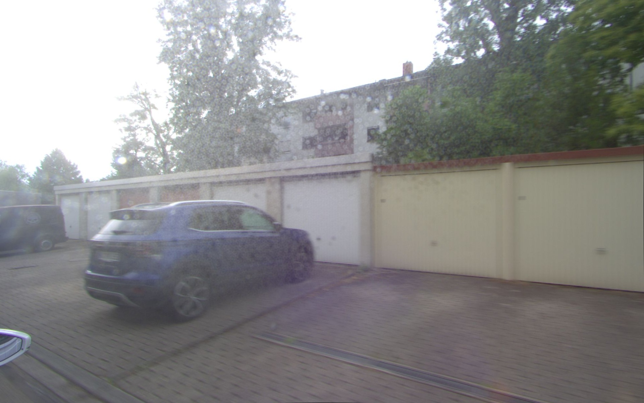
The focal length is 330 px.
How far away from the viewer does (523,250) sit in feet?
20.9

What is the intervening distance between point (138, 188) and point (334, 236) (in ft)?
31.0

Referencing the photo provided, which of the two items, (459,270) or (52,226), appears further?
(52,226)

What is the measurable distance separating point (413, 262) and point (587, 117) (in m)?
8.93

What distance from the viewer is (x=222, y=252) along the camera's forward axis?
484cm

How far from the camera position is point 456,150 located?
451 inches

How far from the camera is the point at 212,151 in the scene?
2358cm

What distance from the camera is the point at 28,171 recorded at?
34.6 m

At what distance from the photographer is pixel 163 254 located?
4116mm

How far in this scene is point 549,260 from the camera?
6181mm

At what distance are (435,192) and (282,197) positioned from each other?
14.0ft

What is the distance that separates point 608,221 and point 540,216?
99 centimetres

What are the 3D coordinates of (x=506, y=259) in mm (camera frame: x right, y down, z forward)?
(3653, 985, 6517)

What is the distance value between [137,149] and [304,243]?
23.7 meters

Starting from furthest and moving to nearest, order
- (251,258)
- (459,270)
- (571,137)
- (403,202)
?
(571,137)
(403,202)
(459,270)
(251,258)

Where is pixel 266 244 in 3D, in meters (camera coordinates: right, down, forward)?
(-0.95, 0.60, 5.61)

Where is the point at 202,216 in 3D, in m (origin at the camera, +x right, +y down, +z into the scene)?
(-1.74, 0.13, 4.77)

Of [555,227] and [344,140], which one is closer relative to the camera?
[555,227]

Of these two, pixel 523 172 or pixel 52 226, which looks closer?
pixel 523 172

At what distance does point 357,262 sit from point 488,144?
793 centimetres

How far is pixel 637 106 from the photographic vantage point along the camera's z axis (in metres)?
8.61

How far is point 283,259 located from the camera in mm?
6050

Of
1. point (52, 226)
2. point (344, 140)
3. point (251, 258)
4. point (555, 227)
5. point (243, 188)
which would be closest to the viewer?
point (251, 258)
